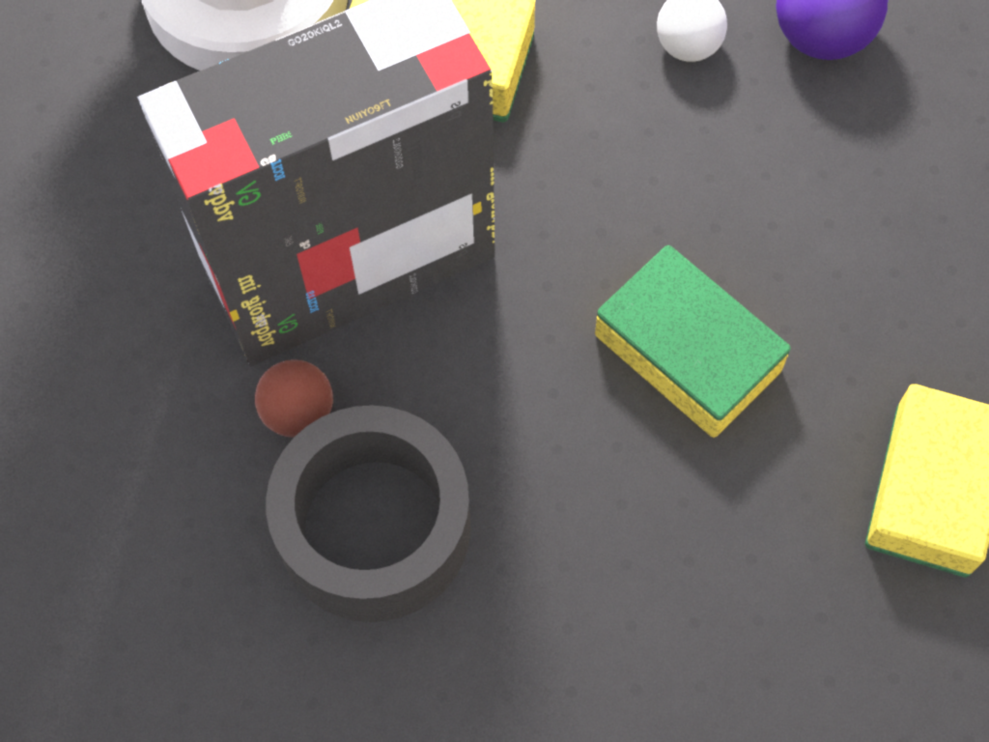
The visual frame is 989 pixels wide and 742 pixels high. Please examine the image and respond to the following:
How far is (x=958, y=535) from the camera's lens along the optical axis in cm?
82.0

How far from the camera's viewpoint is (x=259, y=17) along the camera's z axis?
95.0cm

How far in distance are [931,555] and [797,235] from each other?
210 millimetres

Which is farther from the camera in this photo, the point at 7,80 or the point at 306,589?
the point at 7,80

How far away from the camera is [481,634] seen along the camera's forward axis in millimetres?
834

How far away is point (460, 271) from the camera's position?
36.11 inches

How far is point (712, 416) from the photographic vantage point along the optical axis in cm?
85.6

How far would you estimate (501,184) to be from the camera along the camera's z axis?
0.943 m

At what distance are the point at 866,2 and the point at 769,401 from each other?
246mm

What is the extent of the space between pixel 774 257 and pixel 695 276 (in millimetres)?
66

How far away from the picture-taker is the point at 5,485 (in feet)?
2.850

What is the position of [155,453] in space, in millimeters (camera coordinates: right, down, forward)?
(-190, 46, 876)

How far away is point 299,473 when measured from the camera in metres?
0.819

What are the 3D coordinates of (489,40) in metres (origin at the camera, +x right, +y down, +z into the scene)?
(-0.003, -0.198, 0.938)

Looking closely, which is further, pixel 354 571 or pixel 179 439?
pixel 179 439

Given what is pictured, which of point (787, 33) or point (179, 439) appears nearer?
point (179, 439)

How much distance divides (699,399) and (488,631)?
17.0cm
